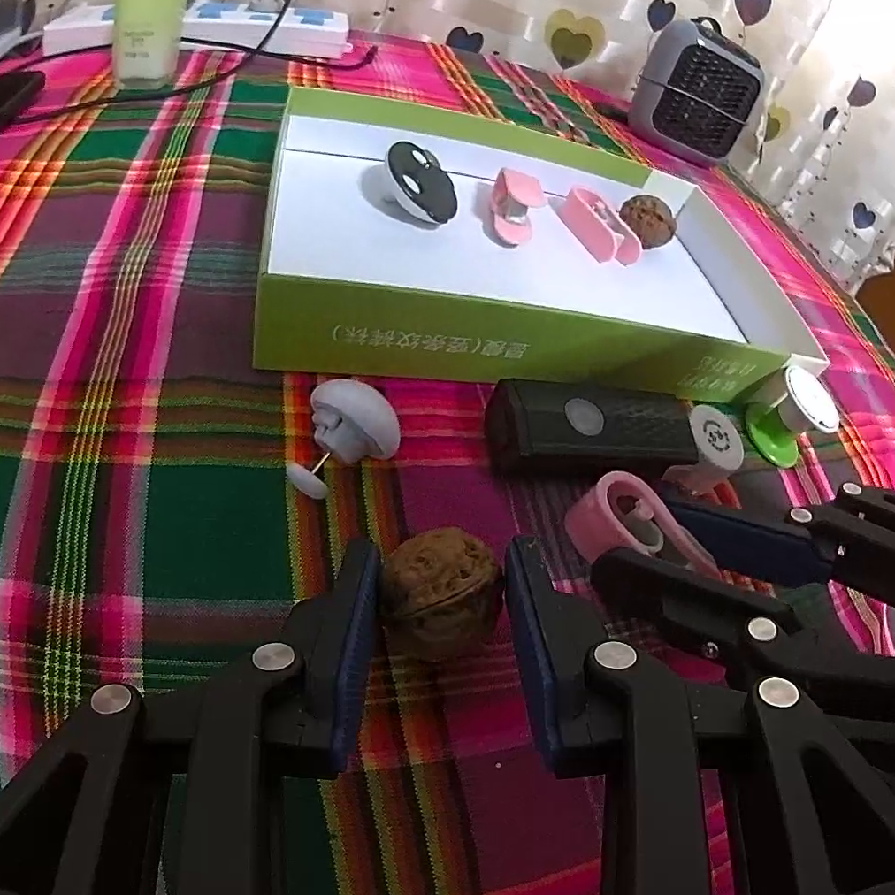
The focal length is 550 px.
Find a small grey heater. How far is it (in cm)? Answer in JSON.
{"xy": [699, 85], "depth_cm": 38.6}
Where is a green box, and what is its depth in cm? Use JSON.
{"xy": [364, 288], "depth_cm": 13.6}
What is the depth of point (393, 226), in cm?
21.9
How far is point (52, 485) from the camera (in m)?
0.12
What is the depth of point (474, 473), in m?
0.16
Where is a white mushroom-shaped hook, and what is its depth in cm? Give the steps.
Location: (355, 424)
Edges: (311, 395), (351, 462)
Apparent size = √((351 − 311)² + (462 − 395)²) = 78 px
Physical size ≈ 2.0 cm
Distance = focal length × physical size / apparent size = 550 × 2.0 / 78 = 14.1 cm
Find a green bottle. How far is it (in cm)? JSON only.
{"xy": [154, 45], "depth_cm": 23.6}
